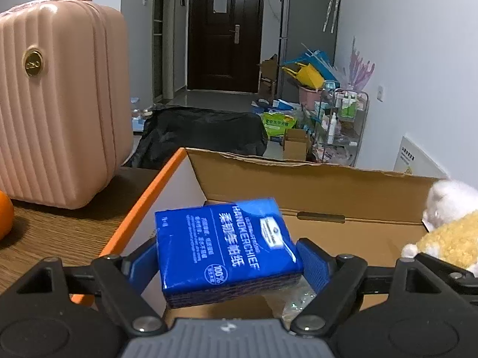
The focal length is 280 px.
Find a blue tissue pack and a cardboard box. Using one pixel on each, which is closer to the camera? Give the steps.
Blue tissue pack: pixel (217, 252), depth ≈ 13.2 cm
Cardboard box: pixel (296, 141), depth ≈ 199.1 cm
Compare the depths: 13.2 < 199.1
Closer: blue tissue pack
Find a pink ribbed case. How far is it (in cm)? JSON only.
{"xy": [47, 136], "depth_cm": 23.3}
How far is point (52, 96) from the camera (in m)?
0.214
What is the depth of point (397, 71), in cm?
123.3
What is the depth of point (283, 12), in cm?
232.3
